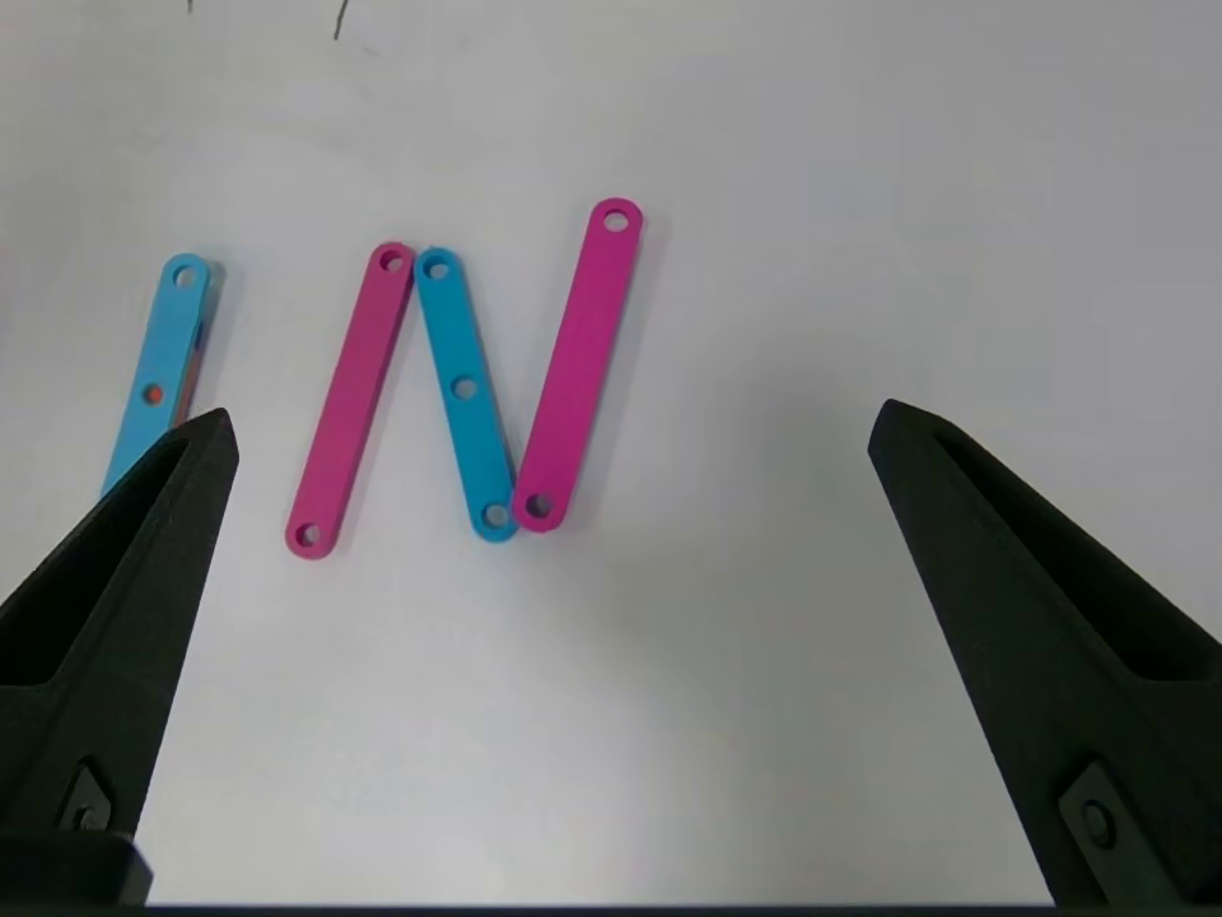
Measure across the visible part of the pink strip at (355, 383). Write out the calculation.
True size ≈ 12.8 cm
Edge pixels: (304, 556), (398, 244)
Apparent size = √((398 − 304)² + (556 − 244)²) = 326 px
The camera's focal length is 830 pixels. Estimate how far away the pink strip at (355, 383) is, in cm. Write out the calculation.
Depth = focal length × true size / apparent size = 830 × 12.8 / 326 = 32.6 cm
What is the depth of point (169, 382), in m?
0.321
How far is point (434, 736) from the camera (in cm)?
28.4
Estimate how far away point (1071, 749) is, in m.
0.082
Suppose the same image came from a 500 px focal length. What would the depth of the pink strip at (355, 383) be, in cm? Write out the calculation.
Depth = focal length × true size / apparent size = 500 × 12.8 / 326 = 19.6 cm
